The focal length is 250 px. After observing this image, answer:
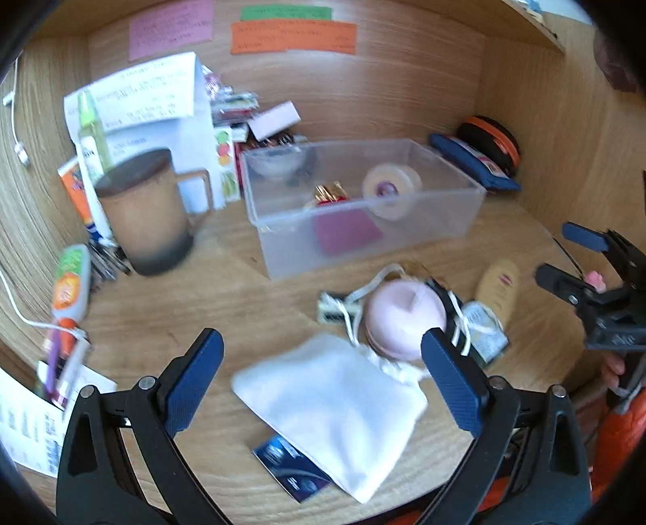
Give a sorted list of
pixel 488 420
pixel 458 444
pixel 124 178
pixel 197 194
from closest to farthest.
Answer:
pixel 488 420
pixel 458 444
pixel 124 178
pixel 197 194

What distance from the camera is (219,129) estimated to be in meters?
0.262

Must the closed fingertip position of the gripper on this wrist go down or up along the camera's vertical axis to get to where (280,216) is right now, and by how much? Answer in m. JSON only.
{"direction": "up", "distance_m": 0.070}

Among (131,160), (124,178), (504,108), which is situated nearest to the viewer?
(124,178)

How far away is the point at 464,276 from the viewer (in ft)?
0.805

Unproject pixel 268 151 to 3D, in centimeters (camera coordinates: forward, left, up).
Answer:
(28.6, 6.9, 14.1)

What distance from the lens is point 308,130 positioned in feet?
1.312

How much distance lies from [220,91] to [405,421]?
0.409 m

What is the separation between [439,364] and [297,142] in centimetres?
36.1

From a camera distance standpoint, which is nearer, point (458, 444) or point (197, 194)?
point (458, 444)

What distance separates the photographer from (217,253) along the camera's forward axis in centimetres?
25.8

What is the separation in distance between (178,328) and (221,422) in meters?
0.093

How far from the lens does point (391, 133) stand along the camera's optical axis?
442mm

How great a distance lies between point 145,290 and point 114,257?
0.093 meters

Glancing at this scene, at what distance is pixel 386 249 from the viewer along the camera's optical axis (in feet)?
0.851

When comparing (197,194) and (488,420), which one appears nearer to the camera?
(488,420)

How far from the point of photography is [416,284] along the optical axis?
182 millimetres

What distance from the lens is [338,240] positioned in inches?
8.74

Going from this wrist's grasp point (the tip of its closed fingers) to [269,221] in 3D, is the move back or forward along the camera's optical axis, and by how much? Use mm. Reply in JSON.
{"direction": "forward", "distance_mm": 48}

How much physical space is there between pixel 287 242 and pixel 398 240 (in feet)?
0.395

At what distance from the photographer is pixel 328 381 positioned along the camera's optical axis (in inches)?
5.44

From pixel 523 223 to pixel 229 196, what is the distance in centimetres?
49.5

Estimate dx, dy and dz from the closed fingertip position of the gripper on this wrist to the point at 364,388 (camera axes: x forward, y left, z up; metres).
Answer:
(0.005, -0.026, -0.041)

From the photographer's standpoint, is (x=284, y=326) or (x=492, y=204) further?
(x=492, y=204)

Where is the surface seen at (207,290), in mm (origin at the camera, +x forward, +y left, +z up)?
(220, 111, -27)

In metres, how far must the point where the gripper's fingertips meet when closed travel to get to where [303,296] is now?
0.093

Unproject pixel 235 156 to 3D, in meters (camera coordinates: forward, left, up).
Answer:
(0.297, 0.116, 0.143)
